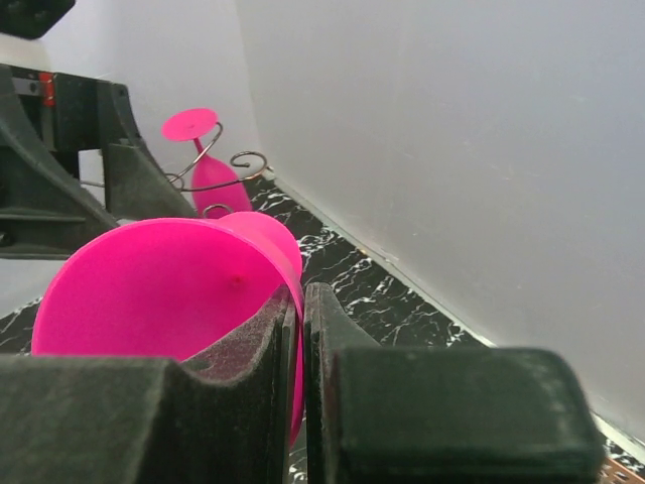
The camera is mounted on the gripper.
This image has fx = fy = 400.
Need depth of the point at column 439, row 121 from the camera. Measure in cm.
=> That's 55.5cm.
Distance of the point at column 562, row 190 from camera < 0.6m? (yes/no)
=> yes
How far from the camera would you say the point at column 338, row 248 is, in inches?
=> I'd estimate 32.1in.
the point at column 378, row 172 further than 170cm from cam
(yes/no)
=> no
